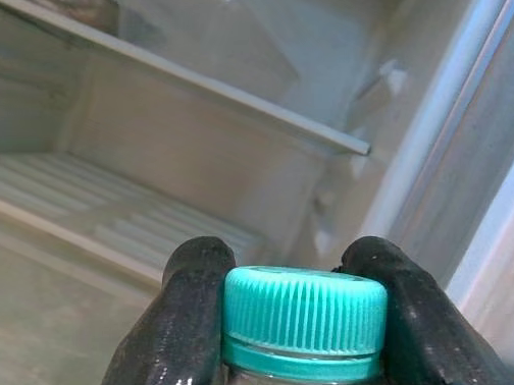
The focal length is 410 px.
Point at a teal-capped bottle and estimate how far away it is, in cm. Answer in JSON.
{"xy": [302, 329], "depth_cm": 6.6}
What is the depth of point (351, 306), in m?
0.067
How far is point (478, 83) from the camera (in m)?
0.190
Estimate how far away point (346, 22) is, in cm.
53.5
